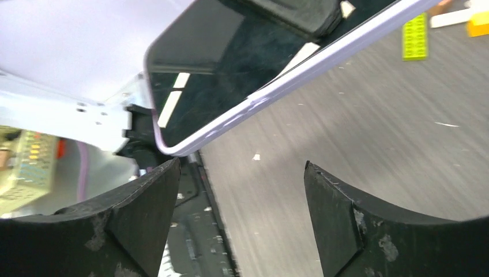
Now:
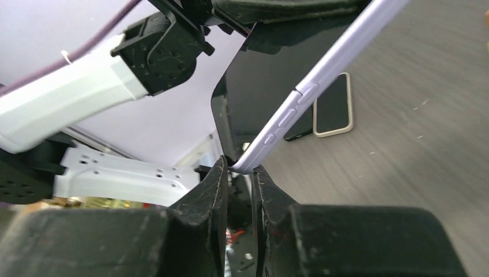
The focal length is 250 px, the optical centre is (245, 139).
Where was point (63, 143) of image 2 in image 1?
moved
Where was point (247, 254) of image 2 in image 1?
[179, 194]
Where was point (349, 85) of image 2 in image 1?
hidden
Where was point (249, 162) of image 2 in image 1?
moved
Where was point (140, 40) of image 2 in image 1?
moved
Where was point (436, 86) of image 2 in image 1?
[363, 53]
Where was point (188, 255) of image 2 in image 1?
on the gripper
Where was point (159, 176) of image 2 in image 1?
[81, 110]
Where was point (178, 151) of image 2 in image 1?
[103, 89]
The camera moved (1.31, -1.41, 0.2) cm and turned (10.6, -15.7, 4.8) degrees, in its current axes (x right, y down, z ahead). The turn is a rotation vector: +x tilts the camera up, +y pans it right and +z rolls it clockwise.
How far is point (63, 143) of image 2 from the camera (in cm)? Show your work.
Same point in image 1: it moved, so can't triangulate
Depth by eye ≈ 33.8 cm
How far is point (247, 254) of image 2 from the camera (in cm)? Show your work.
Same point in image 1: (179, 194)
Lens distortion: small
With the camera's turn undone = (179, 194) rotated by (-10.6, 15.7, -4.8) degrees = (254, 245)
Disparity in y = 245 - 254 = -9 px, too small to triangulate
Depth by eye ≈ 46.0 cm
